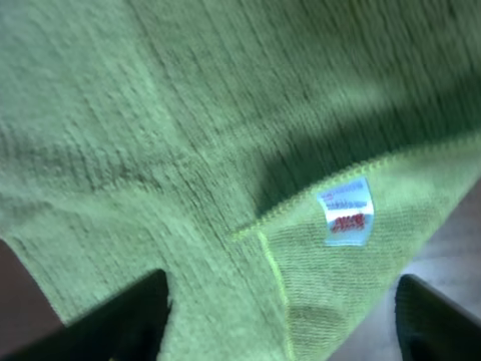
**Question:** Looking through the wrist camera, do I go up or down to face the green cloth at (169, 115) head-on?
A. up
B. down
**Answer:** A.

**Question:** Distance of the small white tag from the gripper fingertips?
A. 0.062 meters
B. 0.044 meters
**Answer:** A.

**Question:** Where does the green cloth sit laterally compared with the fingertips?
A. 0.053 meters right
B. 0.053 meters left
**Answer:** B.

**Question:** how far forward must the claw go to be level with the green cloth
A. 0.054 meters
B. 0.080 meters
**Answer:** B.

